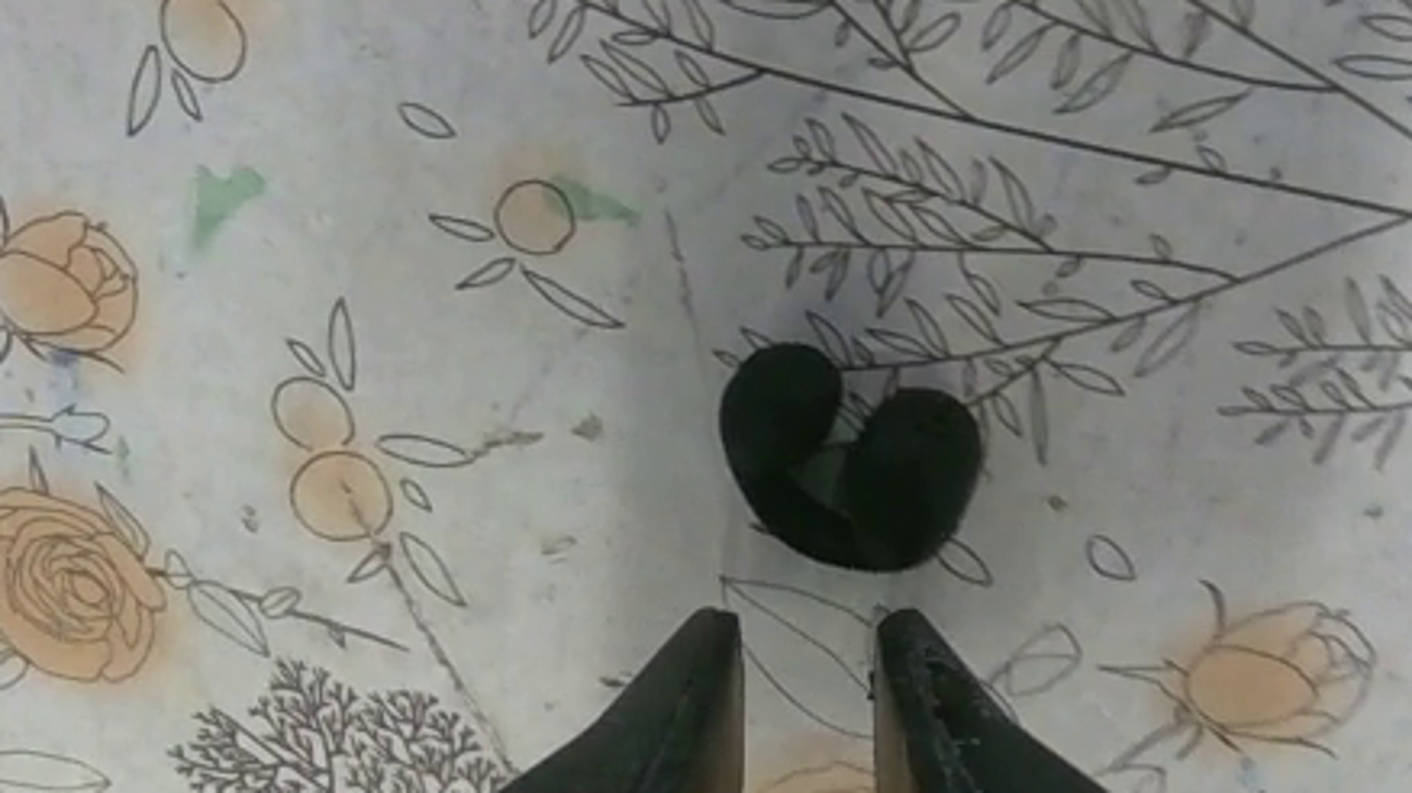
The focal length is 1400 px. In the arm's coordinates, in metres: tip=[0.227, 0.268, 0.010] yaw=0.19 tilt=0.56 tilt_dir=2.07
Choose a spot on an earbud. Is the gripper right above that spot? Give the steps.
Earbud: at (907, 472)
Where the gripper would land: (816, 616)
Offset right in the image ≈ 0.010 m
Offset up in the image ≈ 0.019 m
Image right, in the arm's axes = (cos(yaw), sin(yaw)) = (cos(0.19), sin(0.19)) = (0.982, 0.189)
Image up, in the arm's axes = (-sin(yaw), cos(yaw)) = (-0.189, 0.982)
Move = offset right * image right + offset up * image up = 0.010 * (0.982, 0.189) + 0.019 * (-0.189, 0.982) = (0.006, 0.021) m
Target = tip + move = (0.227, 0.268) + (0.006, 0.021) = (0.233, 0.289) m
Length of the move = sqrt(0.006^2 + 0.021^2) = 0.022 m
Lined up (within 0.02 m)? 0.022 >= 0.02, so no
